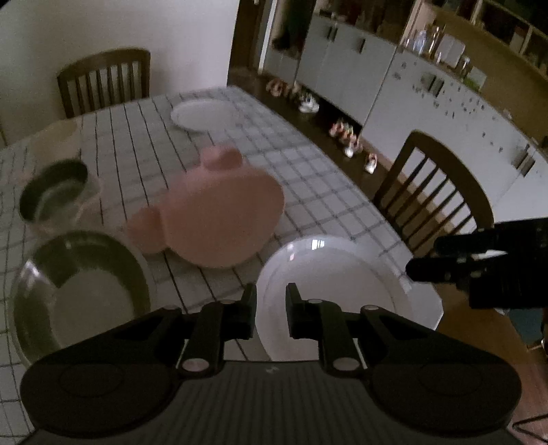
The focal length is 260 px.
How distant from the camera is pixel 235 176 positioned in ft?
1.316

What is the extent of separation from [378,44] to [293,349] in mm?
2201

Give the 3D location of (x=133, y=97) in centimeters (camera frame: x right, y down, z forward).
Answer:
(-68.9, -65.1, 101.4)

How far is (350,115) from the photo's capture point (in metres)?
2.085

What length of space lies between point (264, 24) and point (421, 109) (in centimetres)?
214.6

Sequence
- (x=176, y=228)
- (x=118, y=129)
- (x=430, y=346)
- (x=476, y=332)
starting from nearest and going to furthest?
1. (x=430, y=346)
2. (x=176, y=228)
3. (x=118, y=129)
4. (x=476, y=332)

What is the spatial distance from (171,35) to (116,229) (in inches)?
44.47

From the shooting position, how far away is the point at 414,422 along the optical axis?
0.034 m

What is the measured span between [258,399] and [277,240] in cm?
31.5

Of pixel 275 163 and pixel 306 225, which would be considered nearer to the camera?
pixel 306 225

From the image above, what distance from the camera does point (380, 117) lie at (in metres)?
1.826

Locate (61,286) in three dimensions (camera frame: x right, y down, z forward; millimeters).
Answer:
(-263, 73, 231)

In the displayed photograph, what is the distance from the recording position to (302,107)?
2.303m

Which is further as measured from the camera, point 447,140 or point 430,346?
point 447,140

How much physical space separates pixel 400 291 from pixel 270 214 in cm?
21.1

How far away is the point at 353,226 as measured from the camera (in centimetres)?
41.0

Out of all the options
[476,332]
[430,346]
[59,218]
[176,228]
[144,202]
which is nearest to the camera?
[430,346]

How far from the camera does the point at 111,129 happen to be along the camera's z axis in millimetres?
452

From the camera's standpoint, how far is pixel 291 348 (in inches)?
9.93

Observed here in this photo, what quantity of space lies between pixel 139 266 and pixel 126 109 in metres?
0.492

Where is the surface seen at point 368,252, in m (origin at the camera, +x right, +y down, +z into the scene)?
(0.133, 0.033, 0.335)

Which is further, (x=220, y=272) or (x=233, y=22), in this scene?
(x=233, y=22)

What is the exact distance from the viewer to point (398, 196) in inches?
36.20
